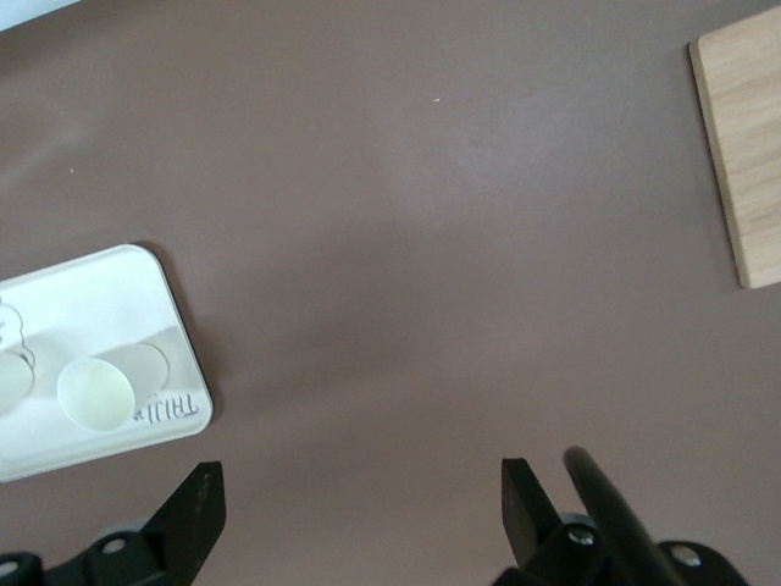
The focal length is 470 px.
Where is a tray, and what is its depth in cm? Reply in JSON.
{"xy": [123, 293], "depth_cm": 50.8}
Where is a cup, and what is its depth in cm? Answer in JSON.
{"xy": [95, 394], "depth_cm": 45.4}
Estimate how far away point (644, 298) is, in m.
0.47
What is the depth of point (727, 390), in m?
0.49
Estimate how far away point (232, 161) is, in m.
0.48
